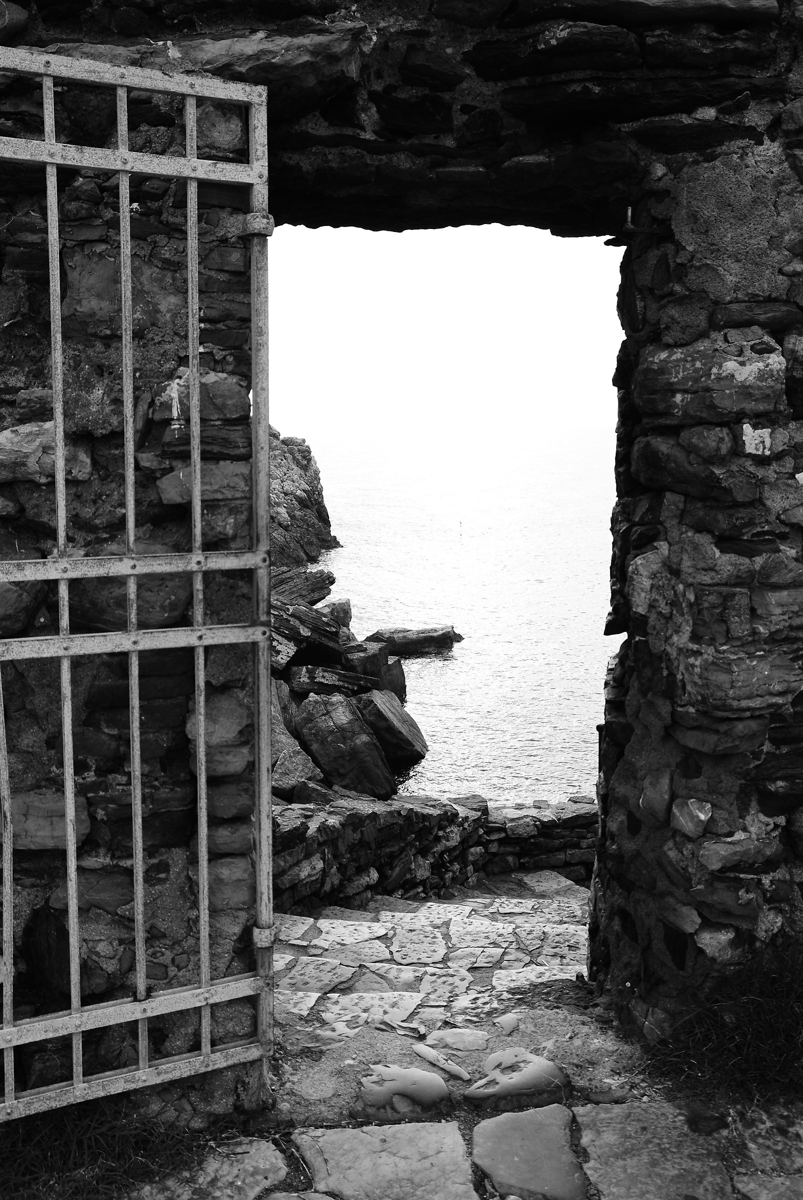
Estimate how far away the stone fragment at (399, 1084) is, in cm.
256.4
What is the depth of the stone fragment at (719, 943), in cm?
272.3
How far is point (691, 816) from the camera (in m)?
2.61
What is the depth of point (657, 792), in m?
2.63
